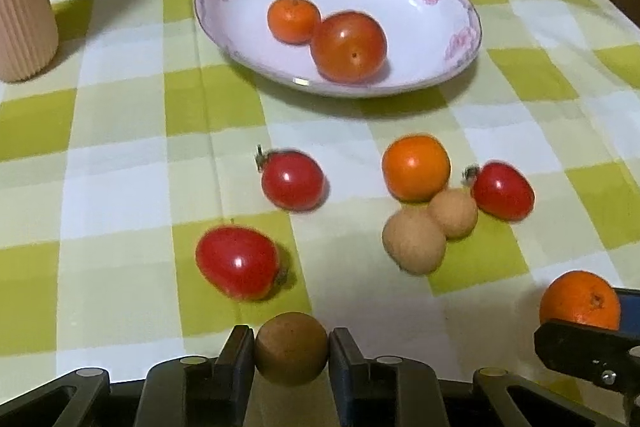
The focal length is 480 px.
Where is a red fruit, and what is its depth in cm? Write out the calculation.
Position in the image: (237, 260)
Edges: (205, 233), (273, 287)
Apparent size = √((273 − 205)² + (287 − 233)²) = 87 px
Real size ≈ 3.5 cm
Distance from the camera = focal length × real size / apparent size = 480 × 3.5 / 87 = 19.3 cm
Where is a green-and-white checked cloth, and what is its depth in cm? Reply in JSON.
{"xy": [56, 202], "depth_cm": 22.2}
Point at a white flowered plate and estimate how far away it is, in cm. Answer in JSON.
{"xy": [428, 21], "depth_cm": 30.5}
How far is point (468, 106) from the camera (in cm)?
27.8
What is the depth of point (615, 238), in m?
0.23
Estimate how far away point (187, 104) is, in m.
0.27
